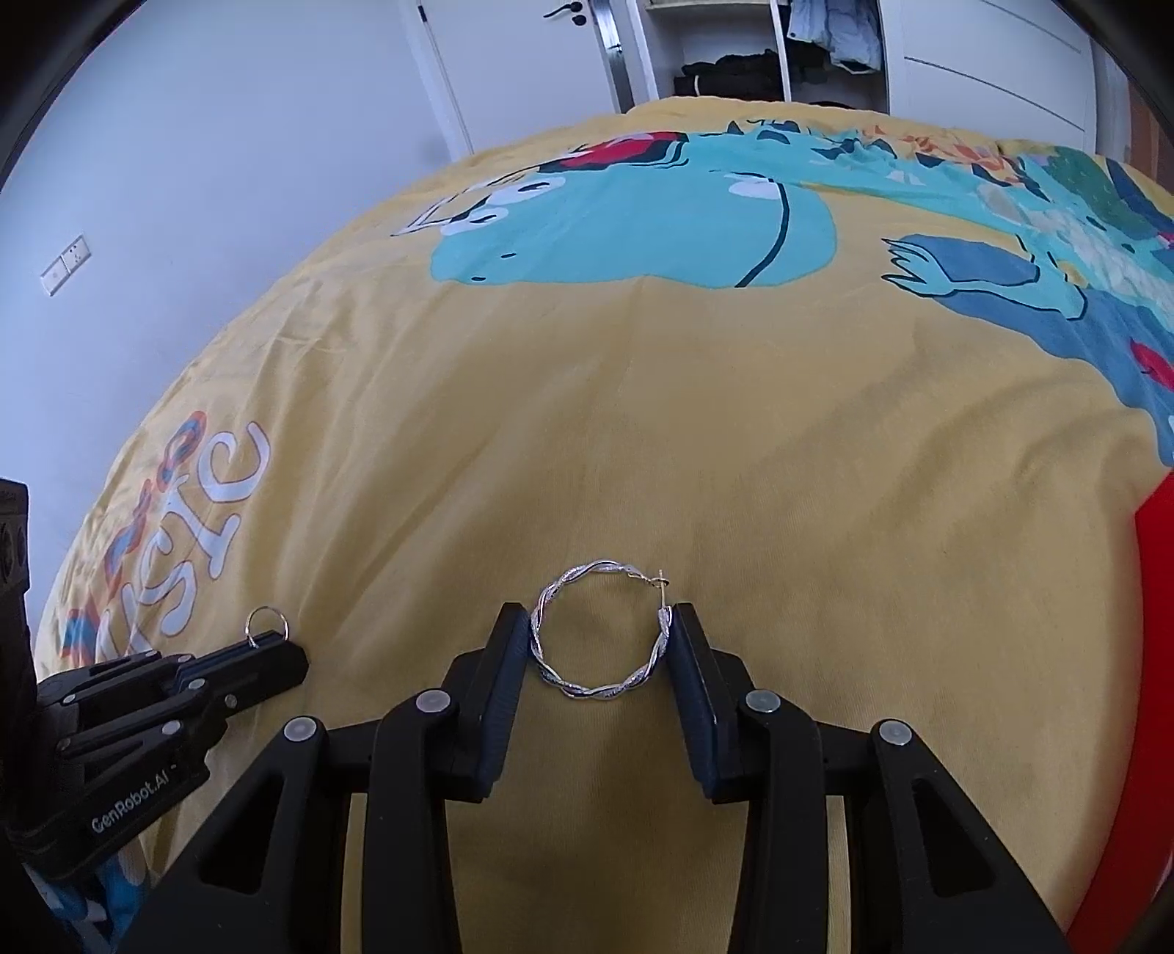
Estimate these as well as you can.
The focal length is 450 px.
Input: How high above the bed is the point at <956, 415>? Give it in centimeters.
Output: 0.0 cm
